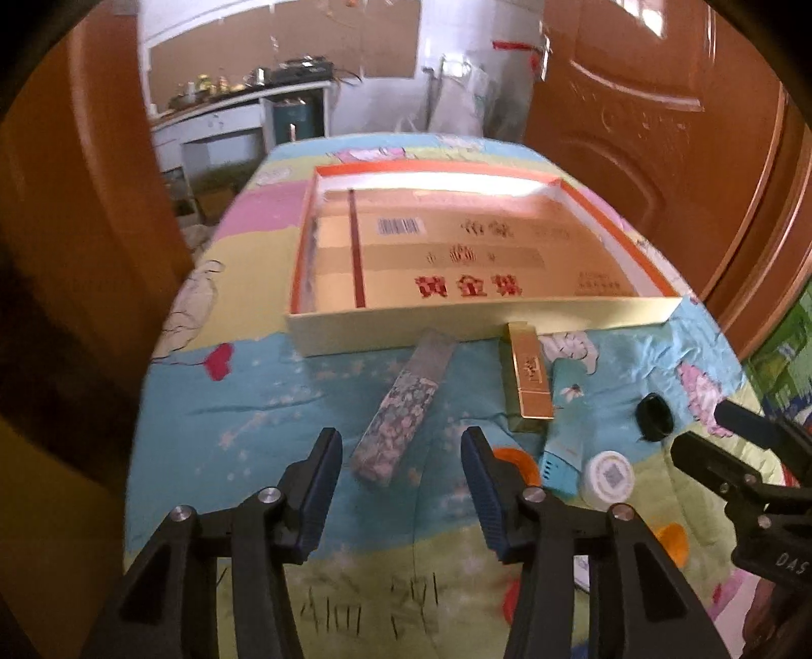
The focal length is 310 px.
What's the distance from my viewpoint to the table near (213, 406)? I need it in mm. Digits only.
144
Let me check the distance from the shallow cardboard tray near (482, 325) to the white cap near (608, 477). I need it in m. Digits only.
0.108
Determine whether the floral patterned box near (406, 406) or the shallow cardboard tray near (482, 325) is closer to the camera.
floral patterned box
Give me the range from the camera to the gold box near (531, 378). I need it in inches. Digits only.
5.9
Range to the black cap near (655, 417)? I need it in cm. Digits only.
14.2
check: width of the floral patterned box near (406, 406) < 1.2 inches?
yes
